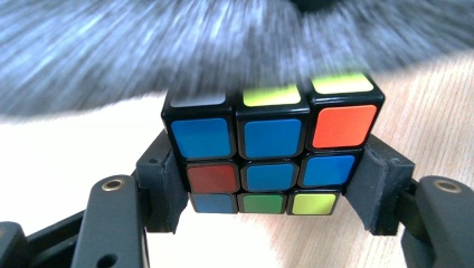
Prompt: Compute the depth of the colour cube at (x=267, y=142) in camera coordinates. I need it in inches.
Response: The z-distance from the camera to the colour cube at (x=267, y=142) is 2.9 inches.

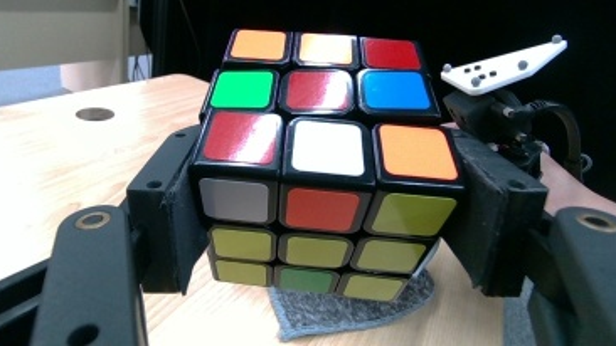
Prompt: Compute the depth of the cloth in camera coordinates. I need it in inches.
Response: The z-distance from the camera to the cloth is 10.2 inches.

